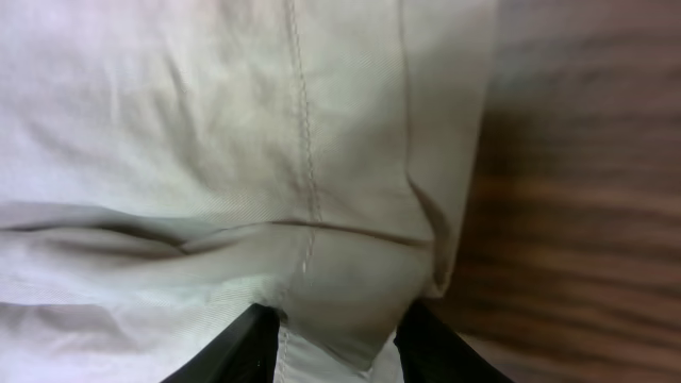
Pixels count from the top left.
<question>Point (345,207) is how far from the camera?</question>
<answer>9.7 cm</answer>
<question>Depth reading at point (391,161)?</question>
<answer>9.2 cm</answer>
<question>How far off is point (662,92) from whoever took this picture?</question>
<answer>7.7 cm</answer>
